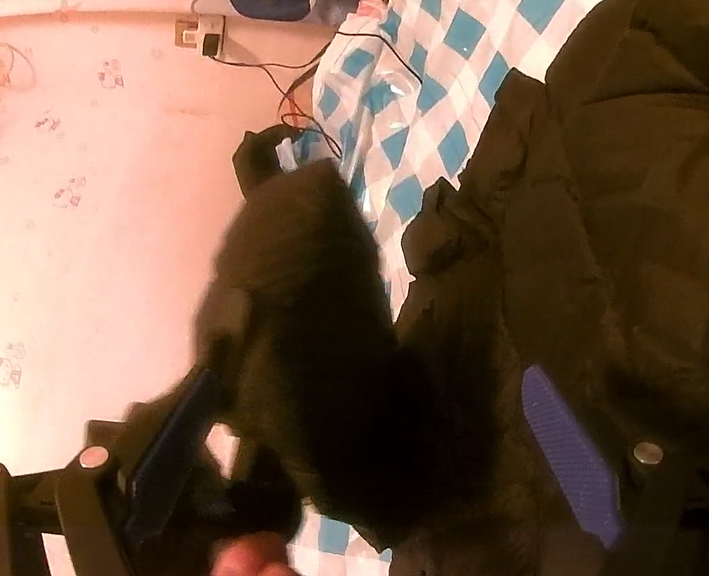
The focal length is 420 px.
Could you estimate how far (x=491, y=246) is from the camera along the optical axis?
346mm

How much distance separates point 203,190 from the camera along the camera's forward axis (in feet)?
3.634

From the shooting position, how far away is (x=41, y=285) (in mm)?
869

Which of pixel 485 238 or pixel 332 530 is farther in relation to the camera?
pixel 332 530

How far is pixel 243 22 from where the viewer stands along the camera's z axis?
36.09 inches

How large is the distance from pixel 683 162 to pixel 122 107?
1.493 meters

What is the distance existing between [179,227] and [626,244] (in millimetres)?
1075

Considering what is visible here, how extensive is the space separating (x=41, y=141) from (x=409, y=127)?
123.0 centimetres

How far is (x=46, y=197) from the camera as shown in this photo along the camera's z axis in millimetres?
971

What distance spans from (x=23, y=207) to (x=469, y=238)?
1240 millimetres

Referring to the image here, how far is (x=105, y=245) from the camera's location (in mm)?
964

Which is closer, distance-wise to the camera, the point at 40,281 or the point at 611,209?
the point at 611,209

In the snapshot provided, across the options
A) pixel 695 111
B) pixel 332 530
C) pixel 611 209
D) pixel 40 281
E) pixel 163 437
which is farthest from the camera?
pixel 40 281

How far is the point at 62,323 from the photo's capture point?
849mm

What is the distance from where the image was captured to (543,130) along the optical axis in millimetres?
267

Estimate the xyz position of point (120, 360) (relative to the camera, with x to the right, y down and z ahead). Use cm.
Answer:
(-54.1, 17.5, 85.5)

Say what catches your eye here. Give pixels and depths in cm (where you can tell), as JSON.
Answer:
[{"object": "wall socket", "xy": [204, 28], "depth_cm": 92.0}, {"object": "blurred dark sleeve", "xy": [315, 313]}]

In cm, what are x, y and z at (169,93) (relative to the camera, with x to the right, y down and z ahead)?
(-60.0, -60.9, 114.2)
